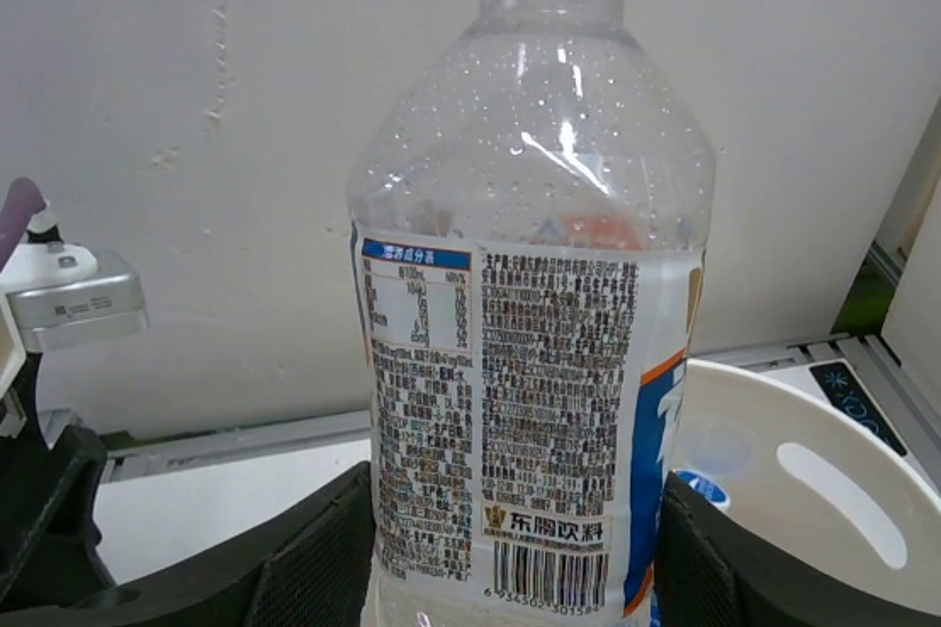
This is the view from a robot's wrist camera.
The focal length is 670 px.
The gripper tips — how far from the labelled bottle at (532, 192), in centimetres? 6.9
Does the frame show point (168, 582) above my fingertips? no
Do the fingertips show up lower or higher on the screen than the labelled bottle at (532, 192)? lower
